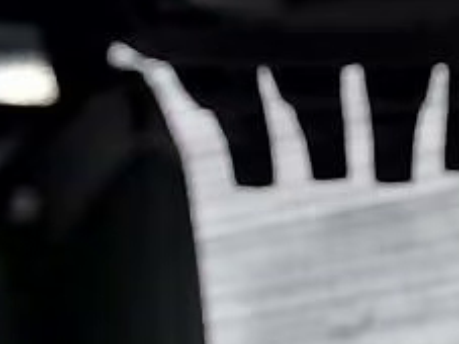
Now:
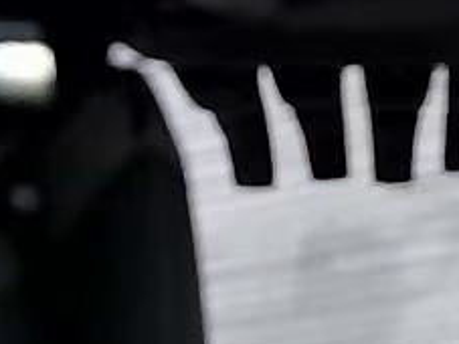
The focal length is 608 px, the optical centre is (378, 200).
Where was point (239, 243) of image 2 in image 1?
hidden
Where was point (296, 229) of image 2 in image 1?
hidden
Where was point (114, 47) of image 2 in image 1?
on the gripper
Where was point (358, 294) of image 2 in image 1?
out of view
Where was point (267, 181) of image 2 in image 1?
on the gripper
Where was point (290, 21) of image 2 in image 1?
on the gripper
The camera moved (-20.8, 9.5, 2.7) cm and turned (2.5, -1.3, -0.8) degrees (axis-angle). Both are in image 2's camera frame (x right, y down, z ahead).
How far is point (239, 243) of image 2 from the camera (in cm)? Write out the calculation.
Match in image 1: hidden, so can't triangulate
Depth ≈ 72.2 cm
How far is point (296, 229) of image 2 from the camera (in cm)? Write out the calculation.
Match in image 1: hidden, so can't triangulate
Depth ≈ 70.3 cm
